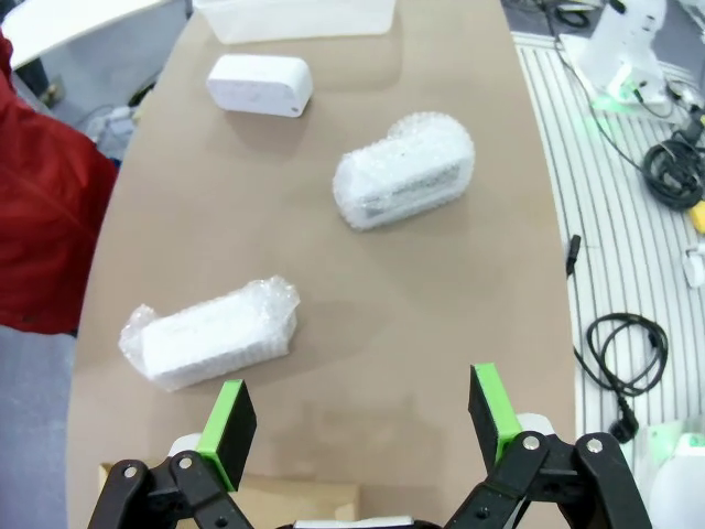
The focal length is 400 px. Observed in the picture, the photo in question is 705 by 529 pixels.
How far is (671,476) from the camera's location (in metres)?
0.387

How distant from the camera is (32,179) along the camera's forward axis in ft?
1.437

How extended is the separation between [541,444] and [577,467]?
0.040 ft

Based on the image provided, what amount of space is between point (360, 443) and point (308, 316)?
0.466 ft

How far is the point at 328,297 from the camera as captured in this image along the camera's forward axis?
1.397ft

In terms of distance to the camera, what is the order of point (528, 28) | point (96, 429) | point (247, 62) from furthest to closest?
point (528, 28)
point (247, 62)
point (96, 429)

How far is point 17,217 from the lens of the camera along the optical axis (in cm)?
42.1

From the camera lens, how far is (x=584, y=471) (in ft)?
0.264

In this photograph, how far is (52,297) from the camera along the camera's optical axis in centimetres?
53.0

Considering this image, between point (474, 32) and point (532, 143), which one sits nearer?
point (532, 143)

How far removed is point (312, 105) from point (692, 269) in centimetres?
66.5

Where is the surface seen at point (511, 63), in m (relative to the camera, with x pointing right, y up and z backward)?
(0.239, 0.320, -0.527)

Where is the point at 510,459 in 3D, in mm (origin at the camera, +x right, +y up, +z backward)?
(39, -47, -89)

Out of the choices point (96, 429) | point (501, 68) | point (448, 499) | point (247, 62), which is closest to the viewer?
point (448, 499)

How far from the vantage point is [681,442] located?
41.6cm

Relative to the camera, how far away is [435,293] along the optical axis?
0.418 meters

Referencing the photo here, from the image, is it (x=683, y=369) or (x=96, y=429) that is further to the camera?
(x=683, y=369)

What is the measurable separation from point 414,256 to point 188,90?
1.454ft

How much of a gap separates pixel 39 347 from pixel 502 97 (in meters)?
1.989

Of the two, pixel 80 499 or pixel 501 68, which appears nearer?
pixel 80 499

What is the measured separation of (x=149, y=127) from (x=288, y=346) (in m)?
0.412

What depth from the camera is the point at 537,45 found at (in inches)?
28.66

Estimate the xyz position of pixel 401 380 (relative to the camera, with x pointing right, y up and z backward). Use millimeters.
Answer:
(45, -109, -390)
